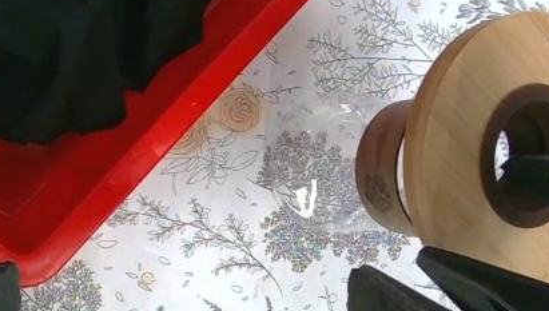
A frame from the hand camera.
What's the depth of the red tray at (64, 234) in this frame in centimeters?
22.5 cm
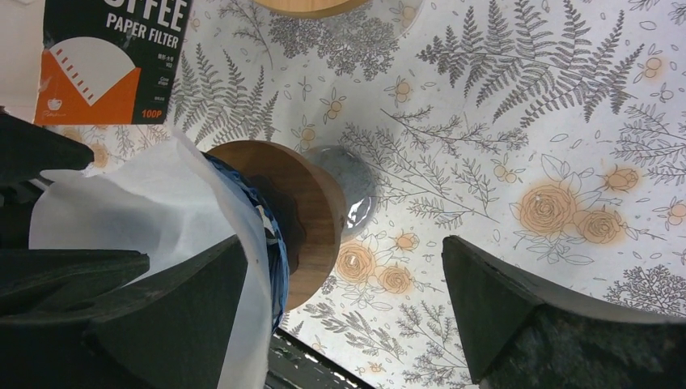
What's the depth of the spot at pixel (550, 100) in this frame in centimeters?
26.8 cm
